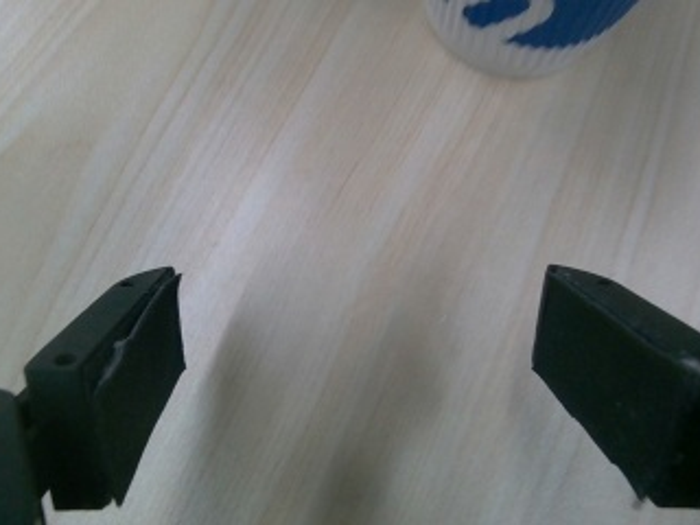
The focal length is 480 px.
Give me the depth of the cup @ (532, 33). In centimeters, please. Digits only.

13.8

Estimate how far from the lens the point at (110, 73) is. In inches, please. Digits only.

5.7

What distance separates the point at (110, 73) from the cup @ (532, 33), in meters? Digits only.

0.127

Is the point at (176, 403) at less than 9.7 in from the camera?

Yes

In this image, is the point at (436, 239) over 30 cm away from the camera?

No

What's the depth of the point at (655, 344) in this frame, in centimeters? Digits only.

6.9

